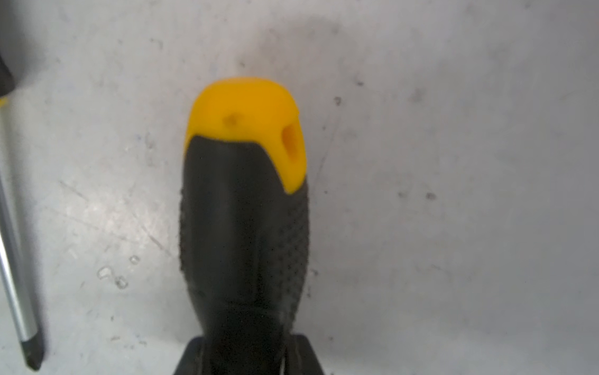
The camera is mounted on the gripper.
depth of point 131,28	0.072m
point 252,53 depth from viewpoint	0.076m
point 402,42 distance to camera	0.078m
3D dist point 347,240 to point 498,216	0.036m
